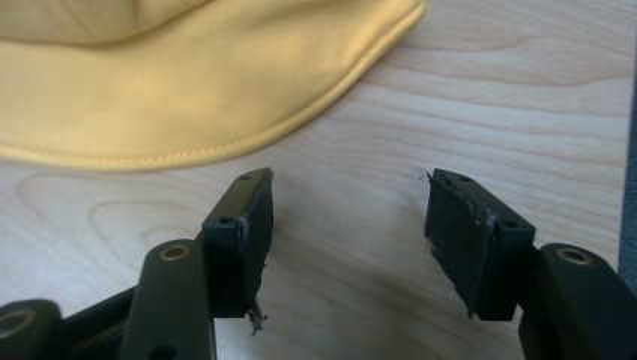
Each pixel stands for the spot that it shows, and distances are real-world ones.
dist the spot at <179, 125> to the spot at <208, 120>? roughly 1.0 cm
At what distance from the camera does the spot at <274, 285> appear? roughly 10.4 cm
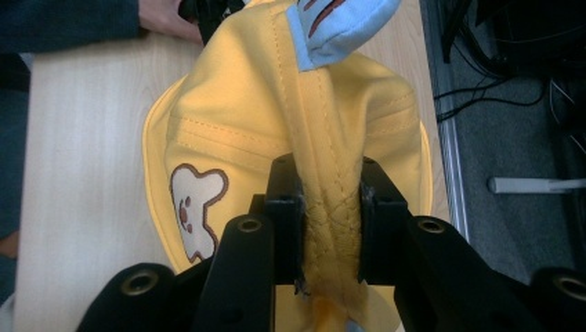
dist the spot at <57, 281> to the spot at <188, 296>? roughly 37.9 cm
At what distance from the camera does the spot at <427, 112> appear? roughly 52.9 cm
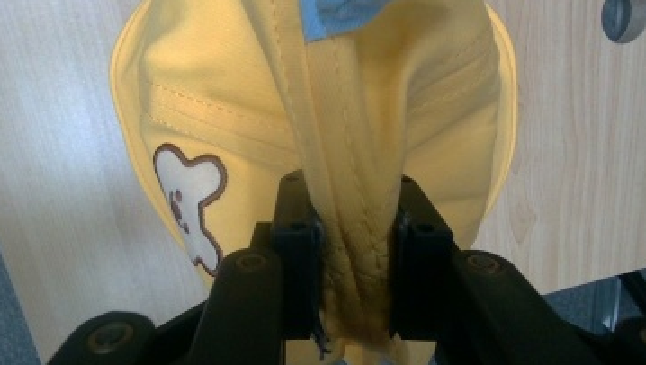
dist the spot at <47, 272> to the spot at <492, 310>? roughly 31.4 cm
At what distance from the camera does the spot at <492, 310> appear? roughly 6.1 cm
